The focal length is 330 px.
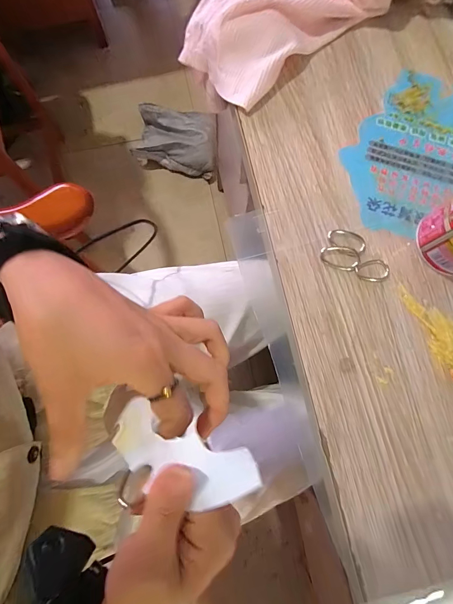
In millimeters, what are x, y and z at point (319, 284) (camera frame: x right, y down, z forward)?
(80, -15, 280)

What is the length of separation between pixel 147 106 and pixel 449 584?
1230 mm

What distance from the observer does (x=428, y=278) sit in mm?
283

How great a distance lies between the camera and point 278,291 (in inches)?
17.72

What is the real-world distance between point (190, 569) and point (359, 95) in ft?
1.289

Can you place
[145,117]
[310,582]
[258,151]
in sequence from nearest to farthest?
[258,151] → [310,582] → [145,117]

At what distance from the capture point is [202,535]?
166 mm

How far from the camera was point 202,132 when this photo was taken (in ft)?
3.348

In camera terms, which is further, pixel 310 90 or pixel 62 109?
pixel 62 109

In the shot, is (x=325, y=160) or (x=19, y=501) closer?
(x=19, y=501)

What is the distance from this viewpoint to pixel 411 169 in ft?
0.991

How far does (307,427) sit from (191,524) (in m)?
0.284

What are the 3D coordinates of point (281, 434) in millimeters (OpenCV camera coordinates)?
(71, 171, 421)

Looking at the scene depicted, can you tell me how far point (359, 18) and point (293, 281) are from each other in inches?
11.16

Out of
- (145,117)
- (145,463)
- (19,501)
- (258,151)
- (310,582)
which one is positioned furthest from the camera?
(145,117)

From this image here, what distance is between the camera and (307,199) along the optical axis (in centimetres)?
29.3

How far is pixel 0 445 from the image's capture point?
0.231 metres

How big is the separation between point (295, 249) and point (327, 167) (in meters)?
0.088

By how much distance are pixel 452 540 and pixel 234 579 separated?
81.0 centimetres

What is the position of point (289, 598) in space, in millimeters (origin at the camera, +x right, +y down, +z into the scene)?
(150, 710, 782)

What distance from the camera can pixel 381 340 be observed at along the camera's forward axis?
27.2 cm

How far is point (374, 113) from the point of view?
0.313 meters

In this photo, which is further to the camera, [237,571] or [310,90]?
[237,571]
